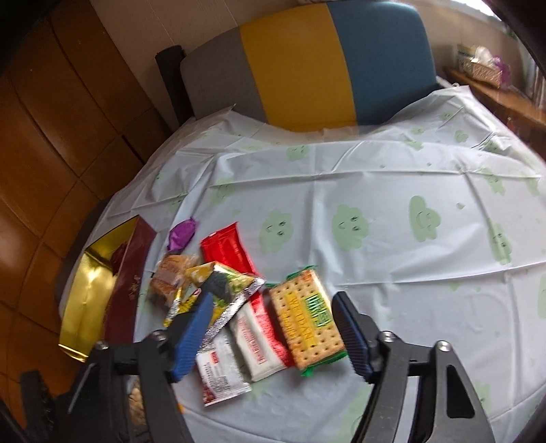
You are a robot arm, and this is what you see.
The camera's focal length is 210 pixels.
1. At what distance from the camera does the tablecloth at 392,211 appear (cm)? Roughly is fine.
approx. 23 cm
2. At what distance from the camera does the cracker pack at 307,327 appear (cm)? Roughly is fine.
approx. 17 cm
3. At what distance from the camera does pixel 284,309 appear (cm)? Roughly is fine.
approx. 19 cm
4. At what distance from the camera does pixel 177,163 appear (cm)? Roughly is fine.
approx. 49 cm
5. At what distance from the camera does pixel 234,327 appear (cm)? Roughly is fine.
approx. 19 cm
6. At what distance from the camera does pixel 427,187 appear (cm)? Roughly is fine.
approx. 22 cm
